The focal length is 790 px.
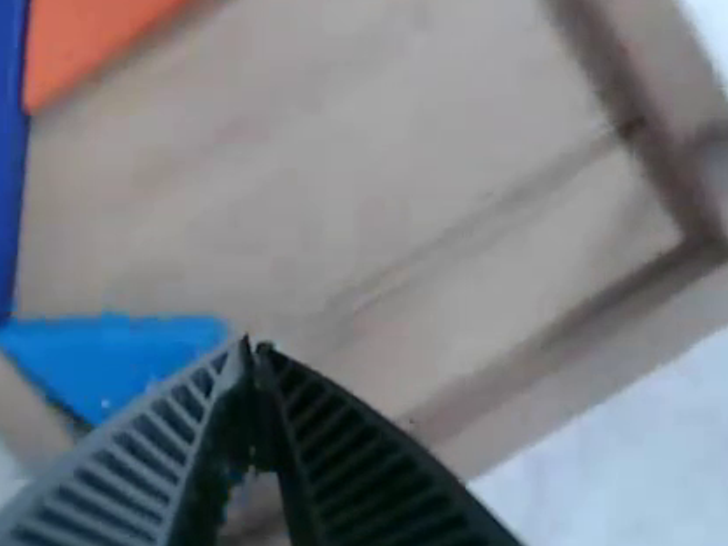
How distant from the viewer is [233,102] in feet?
0.376

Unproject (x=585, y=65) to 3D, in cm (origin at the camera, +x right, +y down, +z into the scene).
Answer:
(3.2, -3.1, 11.8)

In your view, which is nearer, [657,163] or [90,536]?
[90,536]

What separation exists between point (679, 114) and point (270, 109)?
0.199ft

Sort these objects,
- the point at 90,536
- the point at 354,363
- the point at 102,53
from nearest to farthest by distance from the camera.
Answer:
1. the point at 90,536
2. the point at 102,53
3. the point at 354,363

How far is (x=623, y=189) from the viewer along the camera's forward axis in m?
0.124

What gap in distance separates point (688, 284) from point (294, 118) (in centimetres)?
6.7

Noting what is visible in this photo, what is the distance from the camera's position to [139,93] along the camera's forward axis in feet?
0.370

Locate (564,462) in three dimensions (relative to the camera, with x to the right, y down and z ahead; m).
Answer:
(0.033, 0.032, 0.138)

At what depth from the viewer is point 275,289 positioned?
12.4 cm

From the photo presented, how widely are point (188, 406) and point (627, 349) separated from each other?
2.76 inches

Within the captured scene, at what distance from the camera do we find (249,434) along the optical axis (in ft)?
0.390

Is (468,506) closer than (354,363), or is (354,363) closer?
(468,506)

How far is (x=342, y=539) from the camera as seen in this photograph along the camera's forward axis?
90 millimetres

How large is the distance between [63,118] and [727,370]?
112 mm

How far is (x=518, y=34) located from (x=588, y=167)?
0.90 inches

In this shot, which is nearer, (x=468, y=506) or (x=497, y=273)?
(x=468, y=506)

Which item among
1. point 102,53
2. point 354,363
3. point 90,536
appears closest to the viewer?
point 90,536

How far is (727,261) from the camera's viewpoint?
128 mm

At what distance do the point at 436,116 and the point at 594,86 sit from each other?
2.3 cm

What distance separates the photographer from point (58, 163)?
4.55 inches

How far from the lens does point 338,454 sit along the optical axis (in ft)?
0.334

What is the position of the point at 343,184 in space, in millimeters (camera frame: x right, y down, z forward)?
(-3, -13, 120)
